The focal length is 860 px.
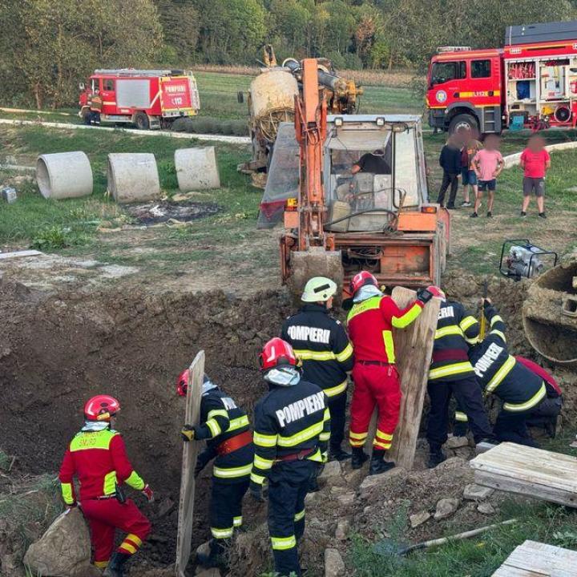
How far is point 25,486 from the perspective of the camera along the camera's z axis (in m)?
8.09

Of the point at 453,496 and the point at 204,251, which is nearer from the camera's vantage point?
the point at 453,496

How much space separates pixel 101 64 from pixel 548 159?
27806 mm

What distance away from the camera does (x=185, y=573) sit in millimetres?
7672

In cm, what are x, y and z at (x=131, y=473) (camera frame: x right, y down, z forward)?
(-135, 159, 741)

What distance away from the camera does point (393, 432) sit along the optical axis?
26.1ft

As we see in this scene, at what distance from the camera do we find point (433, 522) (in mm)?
6508

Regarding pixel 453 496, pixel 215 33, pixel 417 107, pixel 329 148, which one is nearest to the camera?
pixel 453 496

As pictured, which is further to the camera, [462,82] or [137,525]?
[462,82]

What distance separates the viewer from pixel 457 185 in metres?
16.6

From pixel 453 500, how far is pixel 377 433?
1.45 metres

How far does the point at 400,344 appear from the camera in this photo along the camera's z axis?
8.14 metres

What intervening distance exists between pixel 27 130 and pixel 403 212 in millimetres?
24225

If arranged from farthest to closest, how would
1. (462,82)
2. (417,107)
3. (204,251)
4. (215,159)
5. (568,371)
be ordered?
(417,107)
(462,82)
(215,159)
(204,251)
(568,371)

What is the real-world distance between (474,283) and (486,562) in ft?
19.9

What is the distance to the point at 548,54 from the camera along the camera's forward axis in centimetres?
2370

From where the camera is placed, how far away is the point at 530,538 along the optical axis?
5.64 meters

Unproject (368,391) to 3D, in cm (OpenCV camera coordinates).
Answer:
(73, 95, 791)

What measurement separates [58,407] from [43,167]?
1078cm

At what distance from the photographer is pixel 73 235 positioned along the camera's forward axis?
15508 mm

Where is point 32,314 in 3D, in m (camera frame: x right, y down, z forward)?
(-3.22, 0.33, 10.82)

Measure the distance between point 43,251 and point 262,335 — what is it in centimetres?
571

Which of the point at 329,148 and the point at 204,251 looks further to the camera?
the point at 204,251
